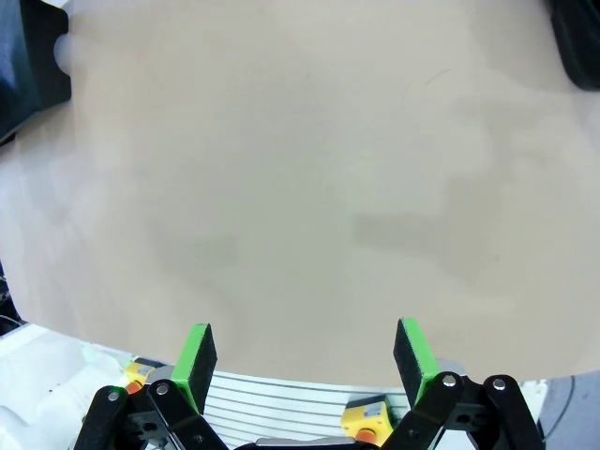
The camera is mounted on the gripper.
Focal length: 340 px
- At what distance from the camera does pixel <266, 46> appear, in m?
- Pixel <266, 46> sits about 0.30 m away.
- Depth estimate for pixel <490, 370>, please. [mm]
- Looks like 308 mm.
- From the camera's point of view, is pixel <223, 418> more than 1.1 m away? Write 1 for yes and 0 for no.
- 0
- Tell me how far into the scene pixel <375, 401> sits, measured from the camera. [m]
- Pixel <375, 401> sits about 0.51 m away.
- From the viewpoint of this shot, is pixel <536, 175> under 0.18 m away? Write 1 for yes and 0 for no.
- 0
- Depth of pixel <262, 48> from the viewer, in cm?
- Roughly 30 cm.
